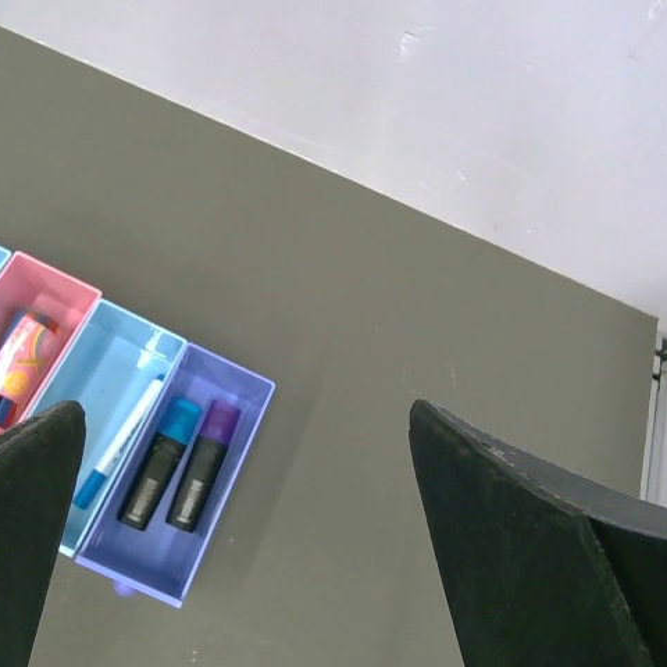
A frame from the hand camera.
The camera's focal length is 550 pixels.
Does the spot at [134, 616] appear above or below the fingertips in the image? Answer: Below
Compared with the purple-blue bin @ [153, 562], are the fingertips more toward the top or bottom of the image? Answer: Top
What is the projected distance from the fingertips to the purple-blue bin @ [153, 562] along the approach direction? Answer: 5.6 centimeters
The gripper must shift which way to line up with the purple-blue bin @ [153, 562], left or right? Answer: Left
